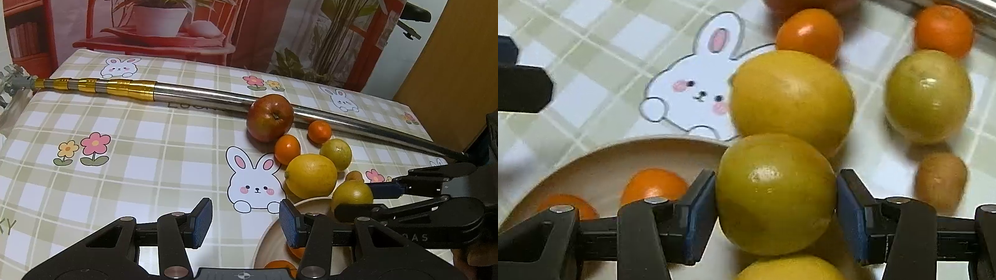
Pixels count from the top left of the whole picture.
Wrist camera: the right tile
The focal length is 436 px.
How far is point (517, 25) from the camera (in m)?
0.313
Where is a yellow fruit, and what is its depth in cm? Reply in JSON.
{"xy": [786, 278], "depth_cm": 13.7}
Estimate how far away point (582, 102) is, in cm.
26.0
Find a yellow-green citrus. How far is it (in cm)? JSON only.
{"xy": [775, 194], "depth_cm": 12.6}
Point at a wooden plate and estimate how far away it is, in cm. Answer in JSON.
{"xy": [612, 168], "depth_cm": 20.8}
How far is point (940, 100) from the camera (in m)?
0.199
